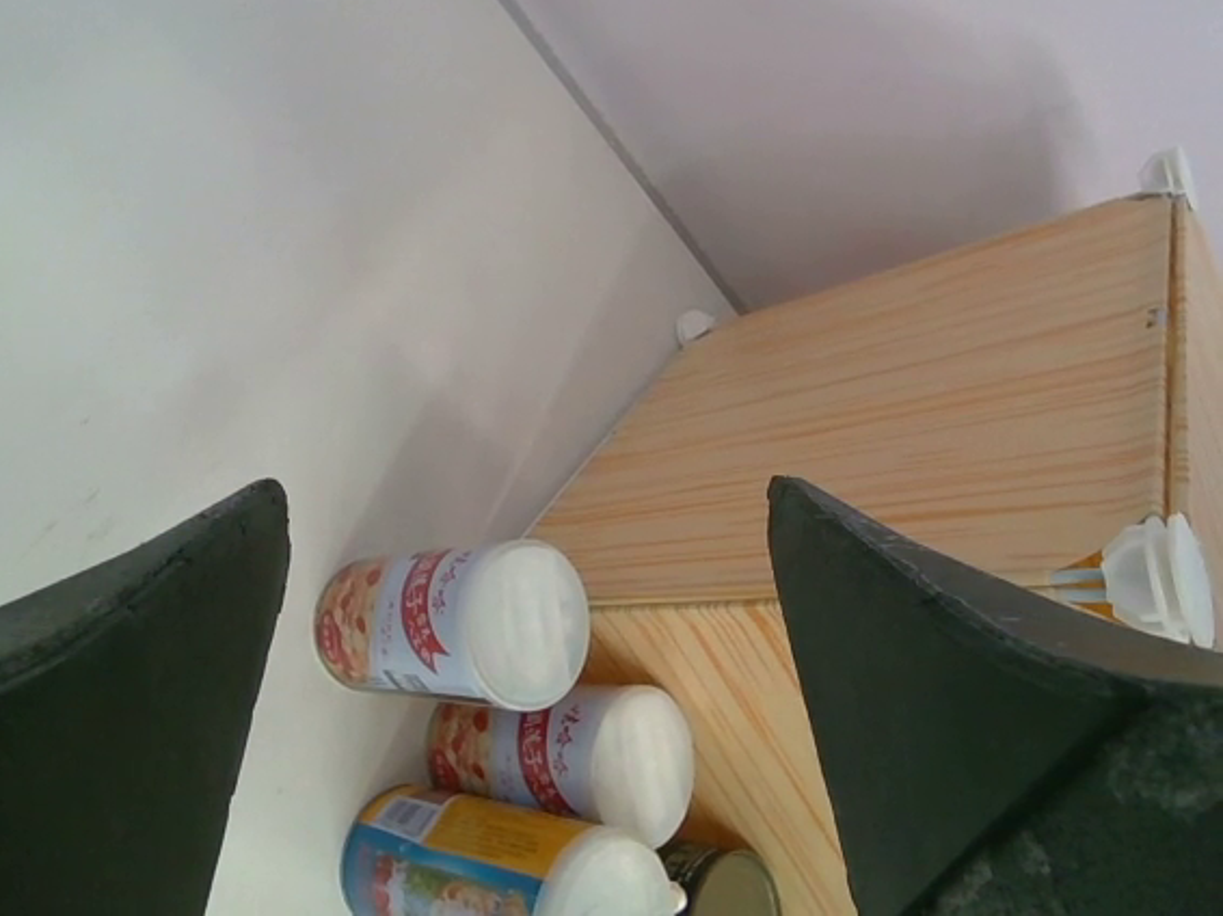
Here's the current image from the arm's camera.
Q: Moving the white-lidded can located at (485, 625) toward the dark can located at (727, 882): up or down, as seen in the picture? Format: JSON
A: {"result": "down"}
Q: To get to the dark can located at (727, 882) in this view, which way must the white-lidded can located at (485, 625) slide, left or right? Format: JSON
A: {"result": "right"}
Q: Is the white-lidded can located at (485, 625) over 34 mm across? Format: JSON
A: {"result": true}
